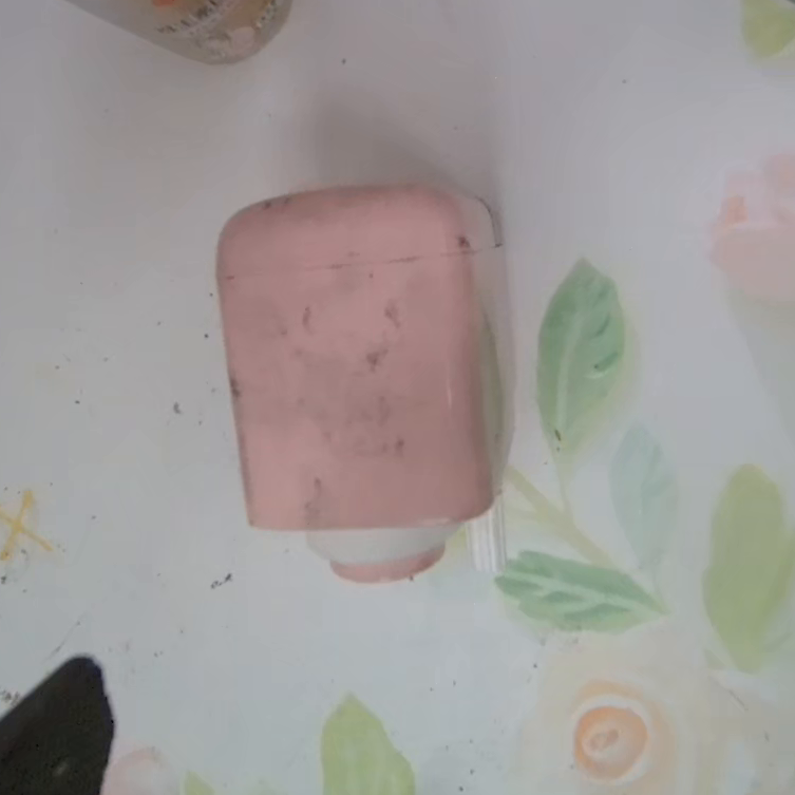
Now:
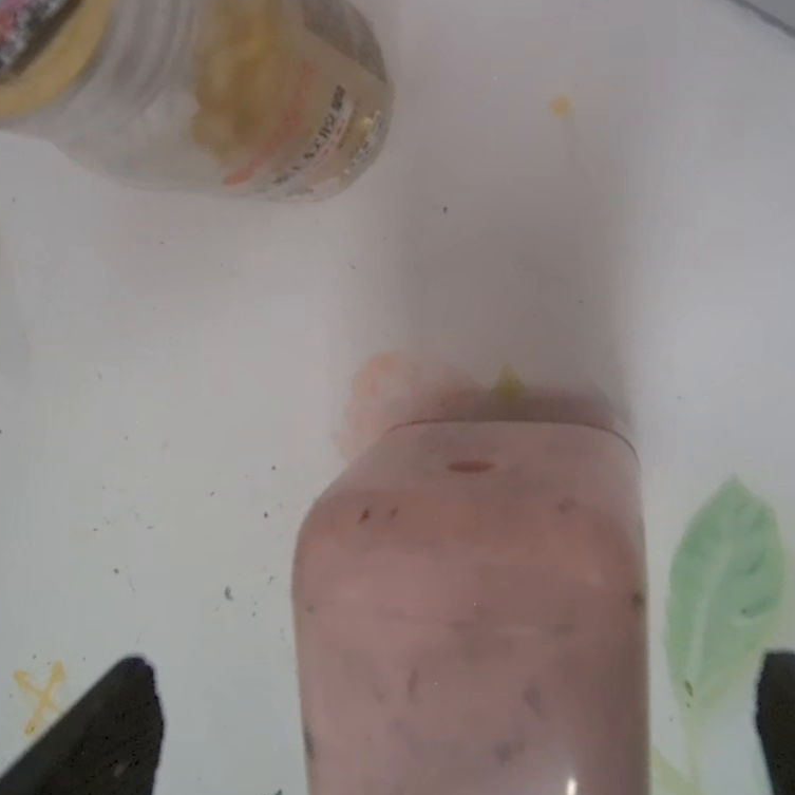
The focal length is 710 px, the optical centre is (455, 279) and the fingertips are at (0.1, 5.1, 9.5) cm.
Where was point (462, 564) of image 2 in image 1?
[337, 222]
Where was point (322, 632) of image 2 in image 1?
[240, 294]
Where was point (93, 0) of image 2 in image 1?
out of view
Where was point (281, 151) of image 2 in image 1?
out of view
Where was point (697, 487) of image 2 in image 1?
[555, 269]
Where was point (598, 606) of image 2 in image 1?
[435, 240]
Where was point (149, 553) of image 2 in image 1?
[103, 384]
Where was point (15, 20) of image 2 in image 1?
out of view
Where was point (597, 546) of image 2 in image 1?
[433, 202]
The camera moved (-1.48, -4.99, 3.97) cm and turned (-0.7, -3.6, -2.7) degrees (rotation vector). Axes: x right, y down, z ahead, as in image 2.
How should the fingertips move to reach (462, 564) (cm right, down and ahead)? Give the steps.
Same point in image 1: (337, 222)
Lens distortion: small
Without the rotation = (337, 222) rotated by (0.7, 3.6, 2.7) degrees = (385, 209)
Shift in y = 209 - 564 = -355 px
Pixels from centre = 209 - 279 = -70 px
Depth = (focal length * move down - pixels from centre * move ahead) / shift = (710 * (-4.99) - (-70) * 3.97) / (-355) = (-3542.9 - (-277.9)) / (-355) = -3265 / (-355) = 9.2 cm
Right of the camera ≈ 0.1 cm
Down from the camera ≈ 3.4 cm
From the fingertips = (right, down, depth) - fingertips = (0.1, 3.4, 9.2) - (0.1, 5.1, 9.5) = (0.0, -1.7, -0.3) cm
Between the fingers? maybe
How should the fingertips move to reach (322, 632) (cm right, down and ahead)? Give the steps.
Same point in image 1: (240, 294)
Lens distortion: small
Without the rotation = (240, 294) rotated by (0.7, 3.6, 2.7) degrees = (288, 276)
Shift in y = 276 - 632 = -356 px
Pixels from centre = 276 - 279 = -3 px
Depth = (focal length * move down - pixels from centre * move ahead) / shift = (710 * (-4.99) - (-3) * 3.97) / (-356) = (-3542.9 - (-11.91)) / (-356) = -3530.99 / (-356) = 9.9 cm
Right of the camera ≈ -1.9 cm
Down from the camera ≈ 4.6 cm
From the fingertips = (right, down, depth) - fingertips = (-1.9, 4.6, 9.9) - (0.1, 5.1, 9.5) = (-2.0, -0.5, 0.4) cm
Between the fingers? maybe
